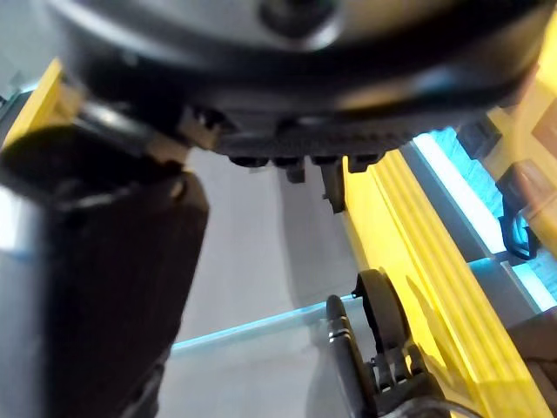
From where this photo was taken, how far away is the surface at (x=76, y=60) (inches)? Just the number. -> 1.8
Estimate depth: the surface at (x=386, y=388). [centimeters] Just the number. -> 23.6
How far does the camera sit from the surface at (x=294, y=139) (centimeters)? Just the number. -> 6.6
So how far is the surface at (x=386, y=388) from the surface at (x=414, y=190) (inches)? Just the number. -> 7.9
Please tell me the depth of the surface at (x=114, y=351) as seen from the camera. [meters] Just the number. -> 0.050
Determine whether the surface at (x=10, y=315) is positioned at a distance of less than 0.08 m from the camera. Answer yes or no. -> Yes.
